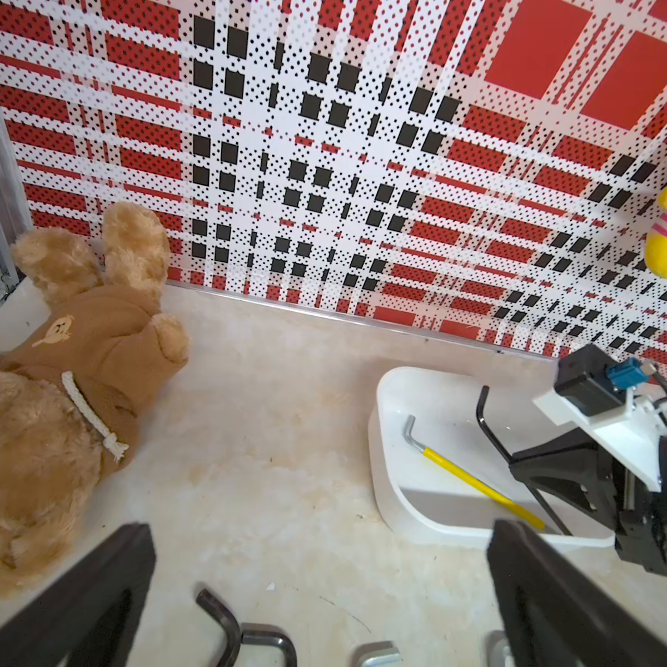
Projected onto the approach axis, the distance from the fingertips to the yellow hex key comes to 235 mm.
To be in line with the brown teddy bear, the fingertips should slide 195 mm to the left.
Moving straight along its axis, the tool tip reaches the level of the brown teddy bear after 137 mm.
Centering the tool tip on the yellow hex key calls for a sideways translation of 171 mm to the right.
